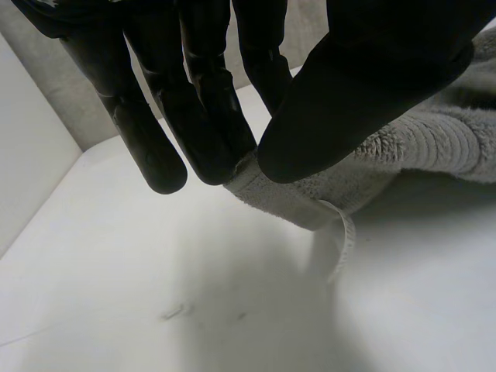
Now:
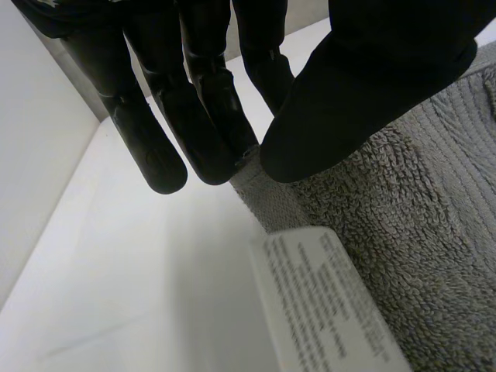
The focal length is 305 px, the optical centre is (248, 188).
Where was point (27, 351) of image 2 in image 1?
out of view
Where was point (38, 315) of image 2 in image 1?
out of view
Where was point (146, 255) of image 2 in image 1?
[80, 275]
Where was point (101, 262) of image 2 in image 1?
[44, 279]
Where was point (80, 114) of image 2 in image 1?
[63, 145]
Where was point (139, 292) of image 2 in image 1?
[64, 306]
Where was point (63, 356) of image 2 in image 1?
out of view
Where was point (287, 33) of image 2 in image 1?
hidden
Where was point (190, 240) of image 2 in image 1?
[115, 264]
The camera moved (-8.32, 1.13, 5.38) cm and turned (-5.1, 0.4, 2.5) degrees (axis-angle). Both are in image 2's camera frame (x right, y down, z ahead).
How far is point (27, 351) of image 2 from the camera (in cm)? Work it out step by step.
Match in image 1: out of view, so can't triangulate
Depth ~ 22.1 cm
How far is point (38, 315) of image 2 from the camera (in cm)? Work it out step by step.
Match in image 1: out of view, so can't triangulate
Depth ~ 25.0 cm
